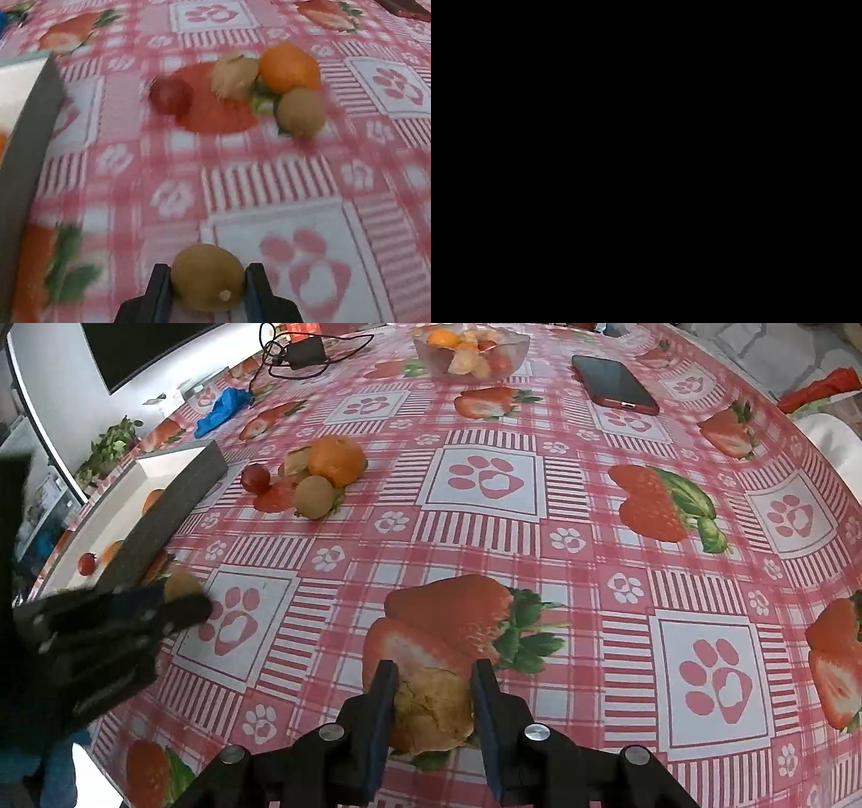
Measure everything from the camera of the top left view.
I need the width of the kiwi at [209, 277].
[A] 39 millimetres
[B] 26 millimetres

[B] 26 millimetres

